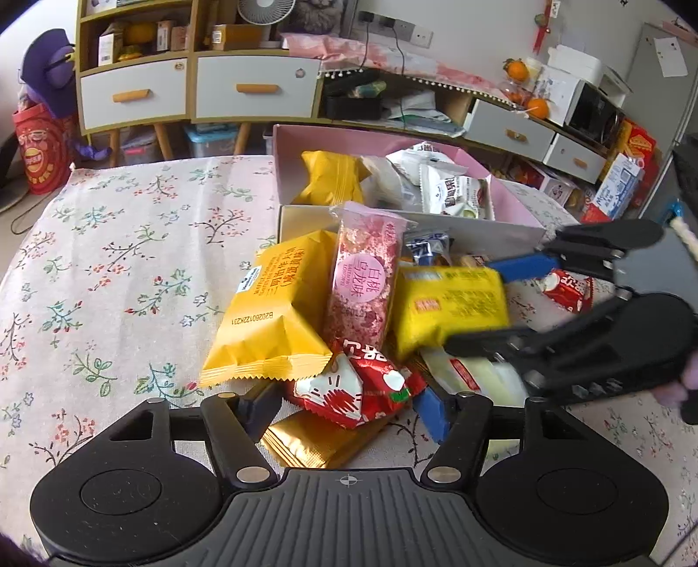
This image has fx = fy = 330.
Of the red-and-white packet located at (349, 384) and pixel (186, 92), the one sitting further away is pixel (186, 92).
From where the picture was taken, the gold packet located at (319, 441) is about 14.1 centimetres away.
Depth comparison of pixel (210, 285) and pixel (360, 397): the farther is pixel (210, 285).
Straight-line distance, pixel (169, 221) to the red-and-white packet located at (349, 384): 22.2 centimetres.
